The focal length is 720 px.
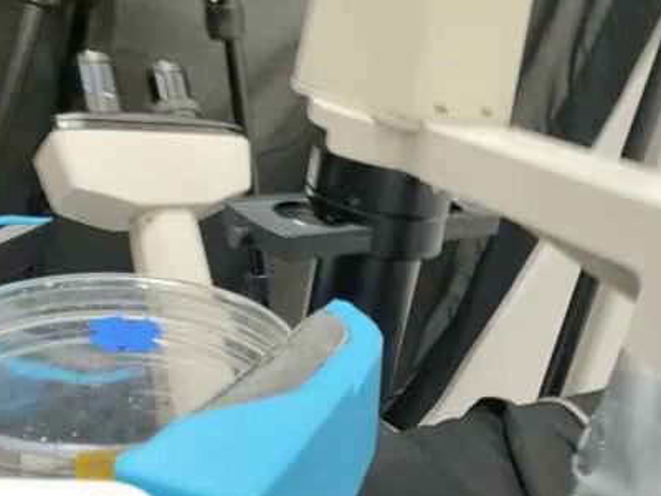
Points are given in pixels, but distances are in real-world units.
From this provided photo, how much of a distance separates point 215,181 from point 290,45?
0.42 metres

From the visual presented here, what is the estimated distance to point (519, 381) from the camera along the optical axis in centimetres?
118.1

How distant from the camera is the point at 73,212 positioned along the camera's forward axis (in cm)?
46.3

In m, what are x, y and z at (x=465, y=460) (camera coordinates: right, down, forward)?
(0.145, 0.229, 0.774)

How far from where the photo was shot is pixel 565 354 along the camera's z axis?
3.570ft

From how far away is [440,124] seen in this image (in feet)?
0.85

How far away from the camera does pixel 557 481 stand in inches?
29.36

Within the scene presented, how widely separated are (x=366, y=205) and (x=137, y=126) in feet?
0.77

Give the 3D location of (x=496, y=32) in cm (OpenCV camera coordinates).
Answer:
(6.2, -8.0, 26.9)

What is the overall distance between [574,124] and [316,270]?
0.89m

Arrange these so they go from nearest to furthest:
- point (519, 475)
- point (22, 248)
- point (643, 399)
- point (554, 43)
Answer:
point (643, 399), point (22, 248), point (519, 475), point (554, 43)

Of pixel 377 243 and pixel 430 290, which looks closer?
pixel 377 243

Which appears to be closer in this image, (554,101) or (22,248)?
(22,248)

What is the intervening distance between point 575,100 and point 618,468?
996 mm

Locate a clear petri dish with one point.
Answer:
(14, 420)

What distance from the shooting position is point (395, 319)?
308 millimetres

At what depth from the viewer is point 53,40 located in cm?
72.4

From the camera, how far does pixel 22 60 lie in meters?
0.61
